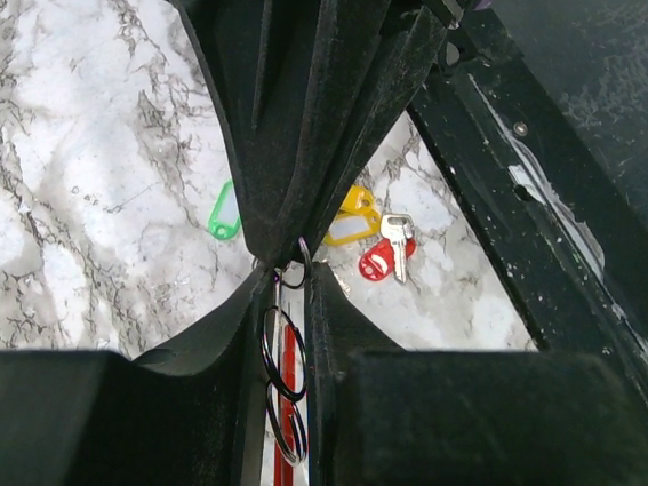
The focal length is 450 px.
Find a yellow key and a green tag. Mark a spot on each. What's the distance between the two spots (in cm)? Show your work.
Yellow key: pixel (359, 200), depth ≈ 33.6 cm
Green tag: pixel (224, 223), depth ≈ 32.7 cm
Offset in the image plane ≈ 10.1 cm
Depth offset = 33.6 - 32.7 = 0.9 cm
Straight-line distance = √(offset in the image plane² + depth offset²) = √(10.1² + 0.9²) = 10.1 cm
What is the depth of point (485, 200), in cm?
35.2
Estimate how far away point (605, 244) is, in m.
0.339
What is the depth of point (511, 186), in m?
0.359
